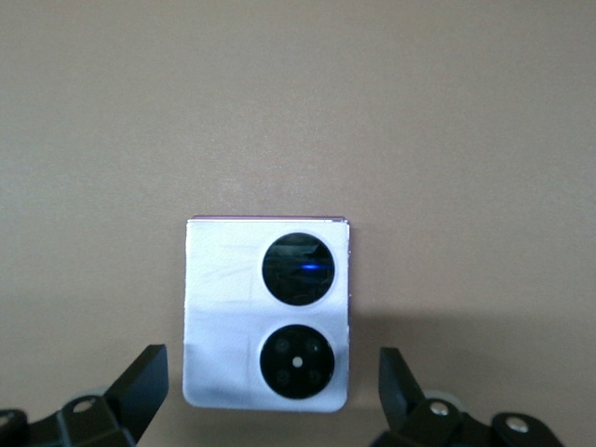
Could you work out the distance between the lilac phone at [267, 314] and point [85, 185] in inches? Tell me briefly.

The distance is about 4.8 inches.

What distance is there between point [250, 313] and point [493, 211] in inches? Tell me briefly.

Straight line: 4.9 inches.

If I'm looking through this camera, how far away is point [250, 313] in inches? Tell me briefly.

Approximately 5.9 inches.

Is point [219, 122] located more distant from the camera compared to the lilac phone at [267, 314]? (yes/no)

yes

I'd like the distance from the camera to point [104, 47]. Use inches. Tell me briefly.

Its depth is about 7.7 inches.

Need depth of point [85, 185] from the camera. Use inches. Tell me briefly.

Roughly 7.4 inches from the viewpoint.

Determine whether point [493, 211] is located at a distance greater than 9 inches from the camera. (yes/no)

no

